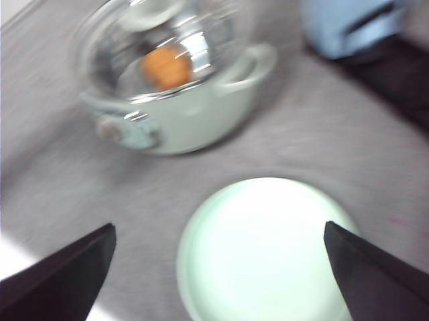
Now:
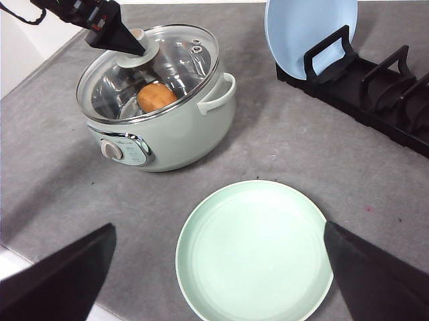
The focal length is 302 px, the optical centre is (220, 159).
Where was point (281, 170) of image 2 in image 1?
[304, 166]
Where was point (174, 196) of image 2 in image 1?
[179, 185]
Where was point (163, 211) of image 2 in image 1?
[166, 202]
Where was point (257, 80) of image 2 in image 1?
[280, 51]
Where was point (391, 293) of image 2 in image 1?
on the gripper
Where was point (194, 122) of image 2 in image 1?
[210, 105]
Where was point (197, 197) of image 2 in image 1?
[205, 189]
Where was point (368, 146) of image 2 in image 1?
[406, 146]
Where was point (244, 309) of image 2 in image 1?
out of view
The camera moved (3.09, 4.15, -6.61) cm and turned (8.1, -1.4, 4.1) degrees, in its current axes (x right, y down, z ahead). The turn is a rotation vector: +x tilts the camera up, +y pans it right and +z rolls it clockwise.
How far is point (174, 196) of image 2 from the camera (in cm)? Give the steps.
In image 1: (179, 185)
Lens distortion: small
Without the rotation = (179, 185) rotated by (-8.1, 1.4, -4.1) degrees = (189, 231)
Disparity in y = 231 - 196 = 35 px
Pixels from centre = 231 - 159 = 72 px
Depth = (focal length × move down - pixels from centre × move ahead) / disparity = (302 × 4.15 - 72 × (-6.61)) / 35 = (1253.3 - (-475.92)) / 35 = 1729.22 / 35 = 49.4 cm
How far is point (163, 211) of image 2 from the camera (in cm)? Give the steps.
In image 1: (166, 202)
Lens distortion: small
Without the rotation = (166, 202) rotated by (-8.1, 1.4, -4.1) degrees = (177, 250)
Disparity in y = 250 - 211 = 39 px
Pixels from centre = 250 - 159 = 91 px
Depth = (focal length × move down - pixels from centre × move ahead) / disparity = (302 × 4.15 - 91 × (-6.61)) / 39 = (1253.3 - (-601.51)) / 39 = 1854.81 / 39 = 47.6 cm
